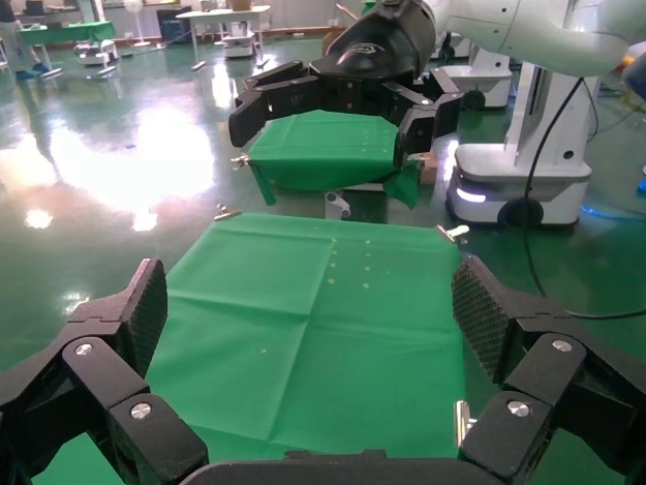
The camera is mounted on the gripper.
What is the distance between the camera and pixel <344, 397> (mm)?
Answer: 673 mm
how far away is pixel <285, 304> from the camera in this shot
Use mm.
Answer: 840 mm
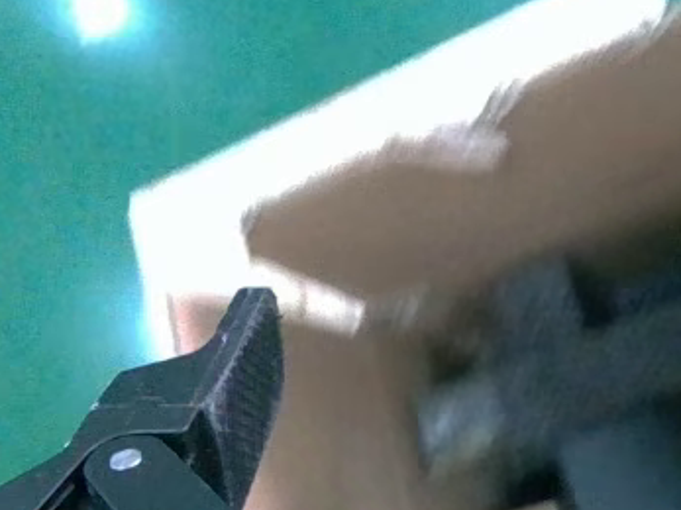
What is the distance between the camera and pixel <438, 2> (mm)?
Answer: 497 mm
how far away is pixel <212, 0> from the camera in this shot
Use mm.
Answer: 556 mm
